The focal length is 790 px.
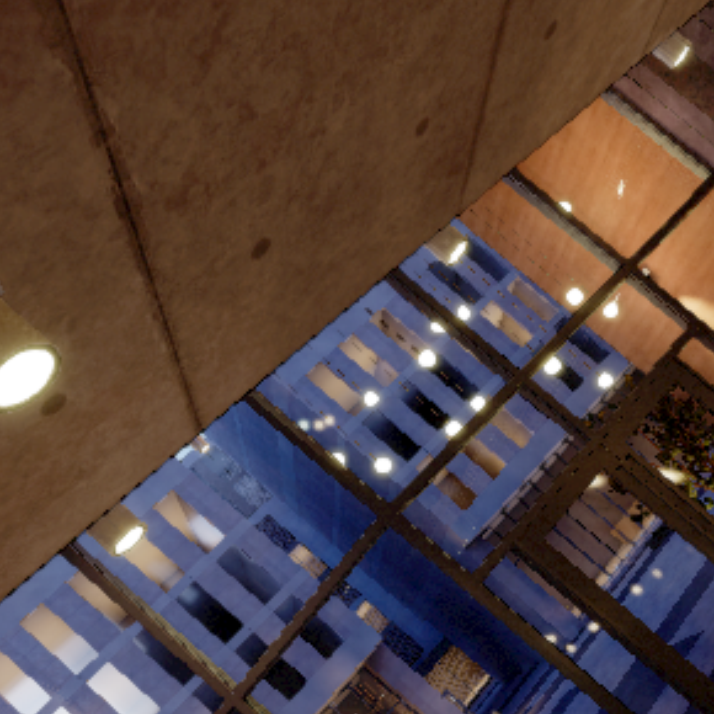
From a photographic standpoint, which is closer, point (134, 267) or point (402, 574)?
point (134, 267)

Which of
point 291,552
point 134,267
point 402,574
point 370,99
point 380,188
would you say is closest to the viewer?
point 134,267

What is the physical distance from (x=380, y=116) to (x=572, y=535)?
1590 inches

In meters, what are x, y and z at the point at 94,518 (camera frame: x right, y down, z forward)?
(-0.88, 0.58, 2.89)

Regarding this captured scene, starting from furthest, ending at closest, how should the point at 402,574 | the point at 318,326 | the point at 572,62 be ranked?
the point at 402,574, the point at 572,62, the point at 318,326

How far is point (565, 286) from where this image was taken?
13.0m

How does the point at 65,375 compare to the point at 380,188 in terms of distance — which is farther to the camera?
the point at 380,188

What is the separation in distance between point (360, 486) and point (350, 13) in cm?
544

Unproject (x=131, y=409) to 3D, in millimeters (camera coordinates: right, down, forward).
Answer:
(-670, 190, 2630)

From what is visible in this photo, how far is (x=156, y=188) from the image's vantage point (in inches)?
82.3

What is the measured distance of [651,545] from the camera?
1157 inches

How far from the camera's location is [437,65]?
272cm

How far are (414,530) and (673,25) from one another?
445cm

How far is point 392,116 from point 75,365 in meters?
1.23

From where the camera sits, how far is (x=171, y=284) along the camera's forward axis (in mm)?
2374

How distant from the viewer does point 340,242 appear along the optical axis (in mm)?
2990

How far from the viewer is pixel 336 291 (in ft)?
10.6

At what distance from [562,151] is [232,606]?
23635mm

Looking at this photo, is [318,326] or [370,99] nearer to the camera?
[370,99]

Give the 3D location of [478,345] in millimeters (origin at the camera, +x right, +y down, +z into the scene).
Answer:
(1268, -80, 8099)

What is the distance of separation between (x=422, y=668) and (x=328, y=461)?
164 feet

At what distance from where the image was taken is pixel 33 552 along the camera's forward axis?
107 inches

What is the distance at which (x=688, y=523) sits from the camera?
722cm
